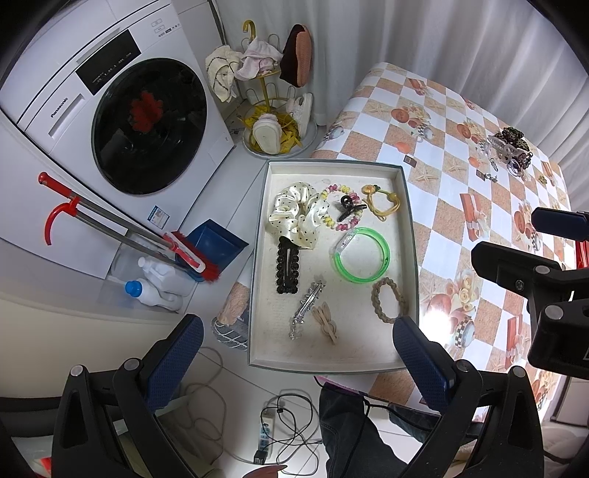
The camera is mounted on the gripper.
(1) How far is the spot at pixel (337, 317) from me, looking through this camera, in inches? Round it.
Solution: 11 inches
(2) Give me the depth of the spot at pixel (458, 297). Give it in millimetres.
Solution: 277 millimetres
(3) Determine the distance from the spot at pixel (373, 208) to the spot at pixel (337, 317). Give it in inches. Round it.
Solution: 6 inches
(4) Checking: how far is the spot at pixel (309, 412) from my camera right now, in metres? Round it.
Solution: 0.71 metres
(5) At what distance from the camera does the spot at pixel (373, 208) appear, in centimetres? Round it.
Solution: 32 centimetres
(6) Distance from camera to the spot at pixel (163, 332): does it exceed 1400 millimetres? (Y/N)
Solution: N
